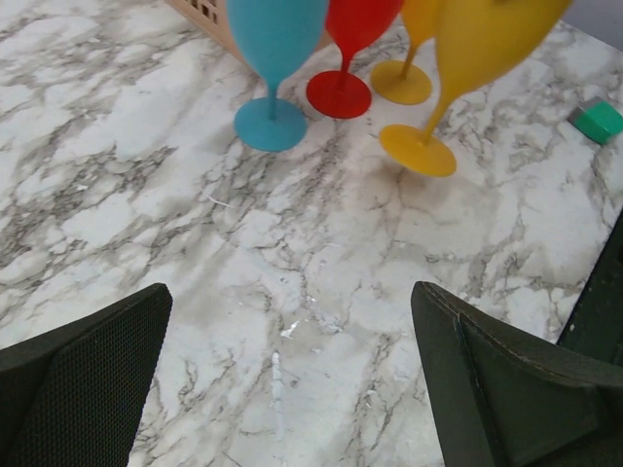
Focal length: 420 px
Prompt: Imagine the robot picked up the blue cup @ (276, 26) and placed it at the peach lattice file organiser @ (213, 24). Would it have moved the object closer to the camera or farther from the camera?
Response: farther

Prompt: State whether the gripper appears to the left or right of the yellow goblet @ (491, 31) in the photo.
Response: left

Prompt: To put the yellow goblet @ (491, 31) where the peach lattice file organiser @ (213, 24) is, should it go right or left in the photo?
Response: left

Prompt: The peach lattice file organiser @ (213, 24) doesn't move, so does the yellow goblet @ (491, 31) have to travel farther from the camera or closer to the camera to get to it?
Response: farther

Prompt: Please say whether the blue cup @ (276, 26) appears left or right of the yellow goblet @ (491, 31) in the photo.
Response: left

